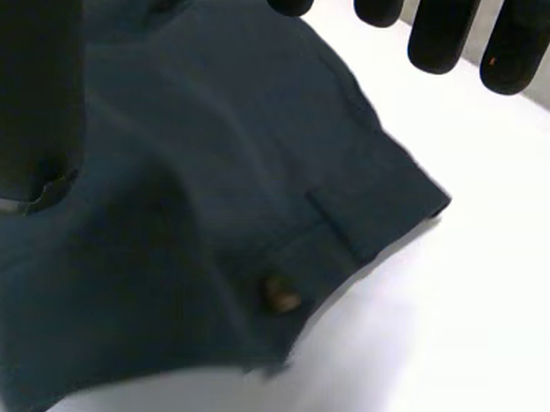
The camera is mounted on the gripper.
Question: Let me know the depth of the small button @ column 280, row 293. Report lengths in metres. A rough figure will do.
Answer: Around 0.31 m.

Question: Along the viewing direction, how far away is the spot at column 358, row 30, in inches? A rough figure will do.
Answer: 26 in.

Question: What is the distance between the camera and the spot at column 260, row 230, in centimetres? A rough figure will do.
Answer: Estimated at 34 cm.

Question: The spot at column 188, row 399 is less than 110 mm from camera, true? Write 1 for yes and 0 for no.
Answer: 0

